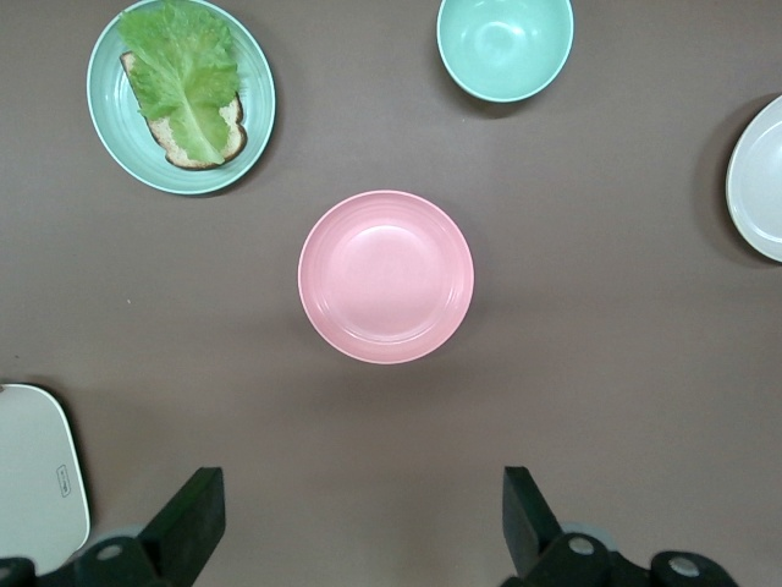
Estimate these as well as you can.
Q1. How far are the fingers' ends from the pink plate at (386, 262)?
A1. 40.4 cm.

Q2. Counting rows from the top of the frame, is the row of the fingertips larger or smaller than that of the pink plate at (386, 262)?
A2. Larger.

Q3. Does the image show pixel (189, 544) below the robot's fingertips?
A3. Yes.

